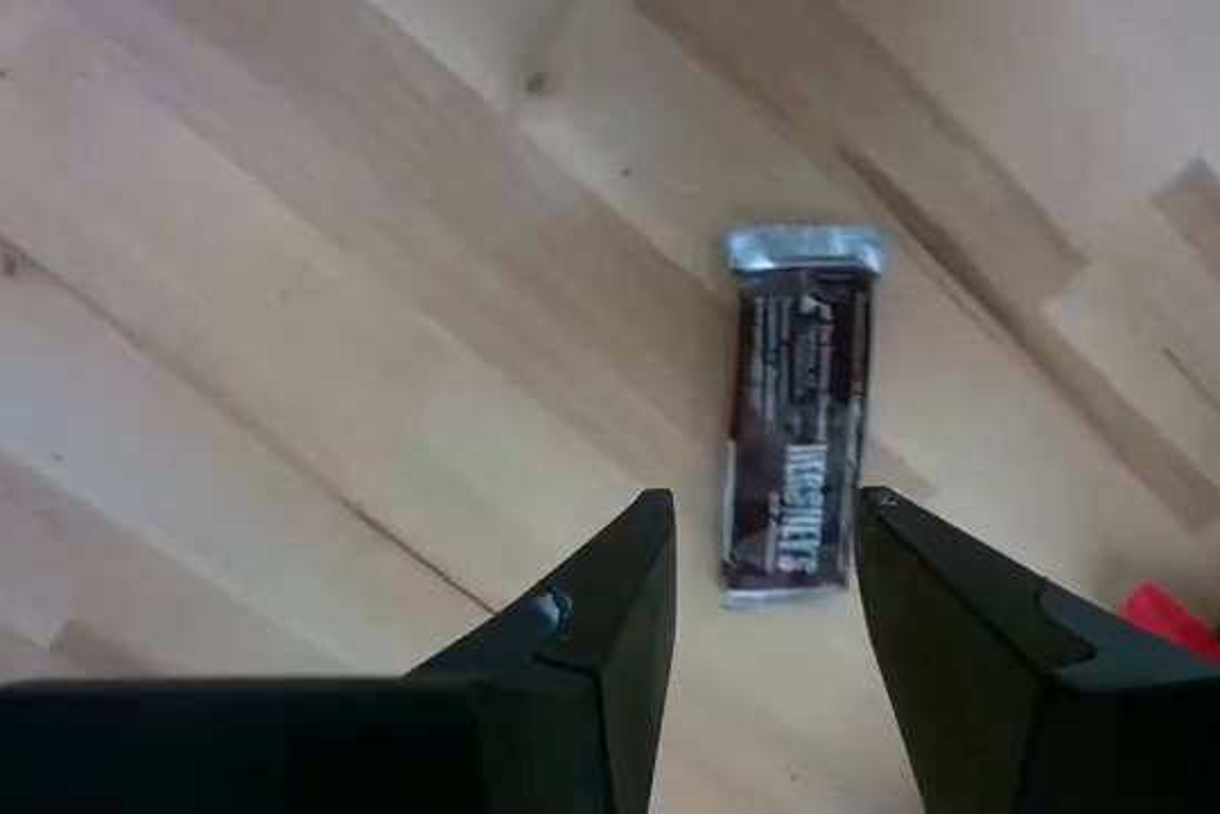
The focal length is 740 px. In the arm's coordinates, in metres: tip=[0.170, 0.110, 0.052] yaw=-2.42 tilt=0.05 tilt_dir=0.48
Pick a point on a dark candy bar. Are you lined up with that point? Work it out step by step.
Dark candy bar: at (798, 444)
Where the gripper would land: (774, 412)
Error right in the picture ≈ 0.005 m
Error up in the picture ≈ -0.007 m
Picture right, in the arm's axes = (cos(yaw), sin(yaw)) = (cos(-2.42), sin(-2.42)) = (-0.751, -0.661)
Picture up, in the arm's axes = (-sin(yaw), cos(yaw)) = (0.661, -0.751)
Move = error right × picture right + error up × picture up = 0.005 × (-0.751, -0.661) + (-0.007) × (0.661, -0.751) = (-0.008, 0.002) m
Goal = tip + move = (0.170, 0.110) + (-0.008, 0.002) = (0.162, 0.112) m
Length of the move = √((-0.008)² + 0.002²) = 0.008 m
Lined up (within 0.02 m)? 0.008 < 0.02, so yes
